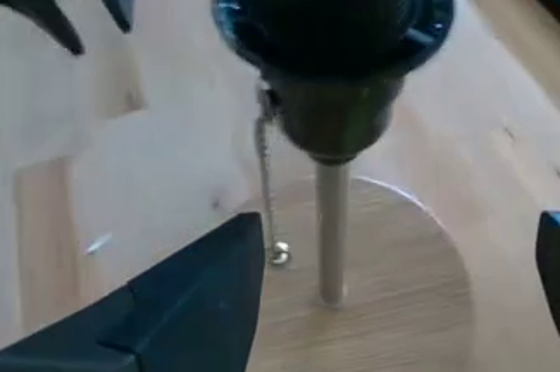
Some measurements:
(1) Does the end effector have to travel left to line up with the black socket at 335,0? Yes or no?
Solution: Yes
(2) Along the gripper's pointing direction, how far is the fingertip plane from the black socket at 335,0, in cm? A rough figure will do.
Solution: About 2 centimetres
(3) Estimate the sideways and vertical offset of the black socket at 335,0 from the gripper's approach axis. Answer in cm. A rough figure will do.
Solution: Left by 1 centimetre, then up by 4 centimetres
